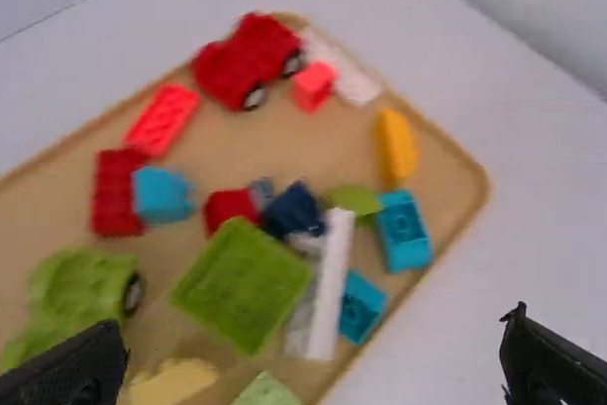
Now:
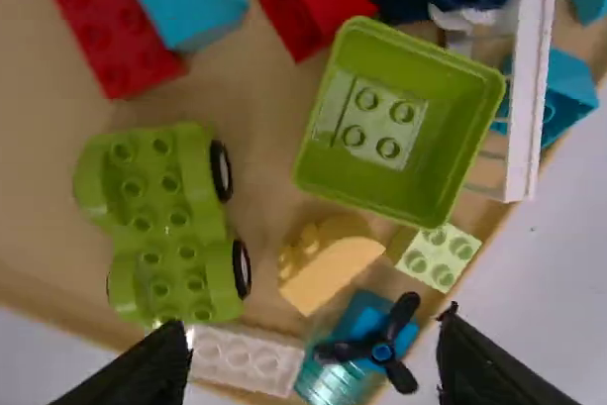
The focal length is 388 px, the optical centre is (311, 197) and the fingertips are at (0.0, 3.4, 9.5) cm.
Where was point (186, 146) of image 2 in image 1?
[118, 268]
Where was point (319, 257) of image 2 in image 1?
[168, 370]
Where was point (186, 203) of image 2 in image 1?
[97, 305]
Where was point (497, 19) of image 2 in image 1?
[316, 243]
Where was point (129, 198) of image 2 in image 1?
[62, 292]
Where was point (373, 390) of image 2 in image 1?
out of view
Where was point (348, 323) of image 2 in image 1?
out of view
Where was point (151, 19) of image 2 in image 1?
[134, 197]
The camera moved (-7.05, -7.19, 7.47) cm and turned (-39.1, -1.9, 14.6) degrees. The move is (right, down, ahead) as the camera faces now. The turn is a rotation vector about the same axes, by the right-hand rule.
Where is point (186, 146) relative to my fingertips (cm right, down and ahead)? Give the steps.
In image 1: (118, 268)
Lens distortion: small
Corrected for the turn = (118, 268) rotated by (39.1, 1.9, -14.6) degrees = (110, 41)
Parallax in y = 41 − 146 = -105 px
Pixels from centre = 41 − 197 = -156 px
Depth = (focal length × move down − pixels from centre × move ahead) ÷ parallax = (388 × (-7.19) − (-156) × 7.47) ÷ (-105) = (-2789.72 − (-1165.32)) ÷ (-105) = -1624.4 ÷ (-105) = 15.5 cm
Right of the camera = (x − centre x) × depth ÷ focal length = (186 − 311) × 15.5 ÷ 388 = -5.0 cm
Down from the camera = (y − centre y) × depth ÷ focal length = (146 − 197) × 15.5 ÷ 388 = -2.0 cm
From the fingertips = (right, down, depth) − fingertips = (-5.0, -2.0, 15.5) − (0.0, 3.4, 9.5) = (-5.0, -5.4, 6.0) cm
Between the fingers? no
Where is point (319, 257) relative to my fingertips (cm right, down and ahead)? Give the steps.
In image 1: (168, 370)
Lens distortion: small
Corrected for the turn = (168, 370) rotated by (39.1, 1.9, -14.6) degrees = (204, 122)
Parallax in y = 122 − 257 = -135 px
Pixels from centre = 122 − 197 = -75 px
Depth = (focal length × move down − pixels from centre × move ahead) ÷ parallax = (388 × (-7.19) − (-75) × 7.47) ÷ (-135) = (-2789.72 − (-560.25)) ÷ (-135) = -2229.47 ÷ (-135) = 16.5 cm
Right of the camera = (x − centre x) × depth ÷ focal length = (319 − 311) × 16.5 ÷ 388 = 0.3 cm
Down from the camera = (y − centre y) × depth ÷ focal length = (257 − 197) × 16.5 ÷ 388 = 2.6 cm
From the fingertips = (right, down, depth) − fingertips = (0.3, 2.6, 16.5) − (0.0, 3.4, 9.5) = (0.3, -0.8, 7.0) cm
Between the fingers? no
